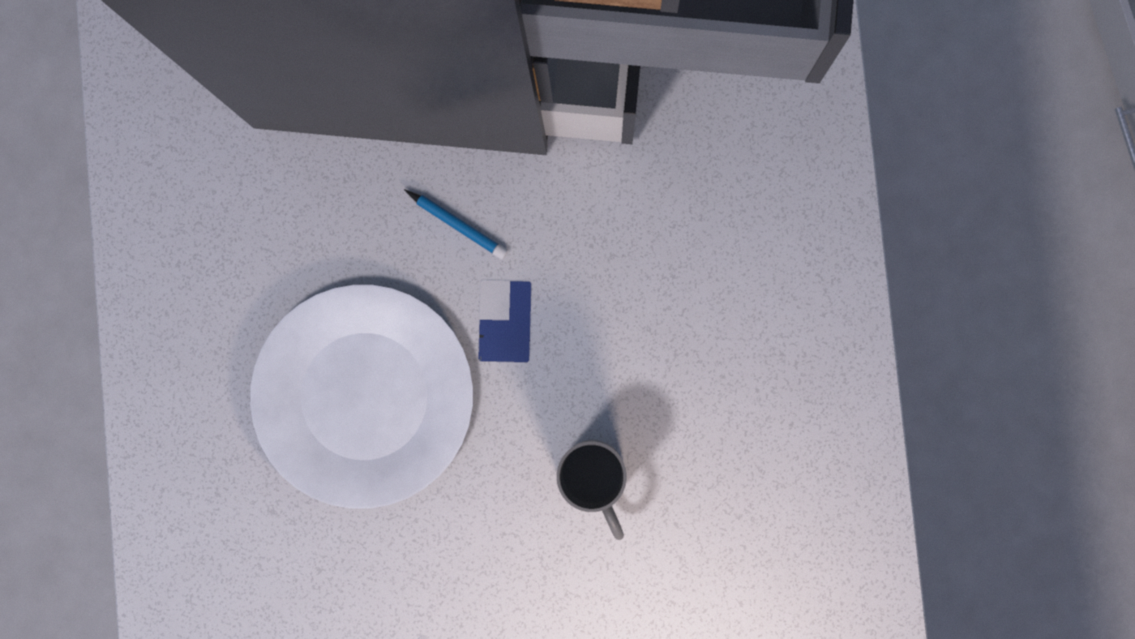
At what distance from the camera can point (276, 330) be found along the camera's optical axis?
142.4 centimetres

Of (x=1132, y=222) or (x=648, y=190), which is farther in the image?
(x=1132, y=222)

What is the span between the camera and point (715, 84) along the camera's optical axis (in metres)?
1.452

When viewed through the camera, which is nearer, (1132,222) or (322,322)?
(322,322)

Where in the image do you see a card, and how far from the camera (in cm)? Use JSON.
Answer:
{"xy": [504, 321], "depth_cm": 143.8}

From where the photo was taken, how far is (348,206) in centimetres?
145.2

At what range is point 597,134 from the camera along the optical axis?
1.409 metres

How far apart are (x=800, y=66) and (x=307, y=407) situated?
650 millimetres

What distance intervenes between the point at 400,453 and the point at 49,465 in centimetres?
90.9

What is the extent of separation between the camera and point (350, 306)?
56.29 inches

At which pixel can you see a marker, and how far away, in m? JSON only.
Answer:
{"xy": [458, 225], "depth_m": 1.435}

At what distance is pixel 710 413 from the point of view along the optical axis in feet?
4.678

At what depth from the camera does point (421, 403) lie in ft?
4.692

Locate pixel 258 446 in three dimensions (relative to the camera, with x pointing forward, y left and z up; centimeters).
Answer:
(143.5, 32.6, -13.4)

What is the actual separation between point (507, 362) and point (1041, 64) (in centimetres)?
111.9

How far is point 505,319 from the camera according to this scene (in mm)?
1438

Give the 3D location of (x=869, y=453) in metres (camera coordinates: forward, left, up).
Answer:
(1.419, -0.315, -0.140)

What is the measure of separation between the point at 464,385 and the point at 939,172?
0.996 metres
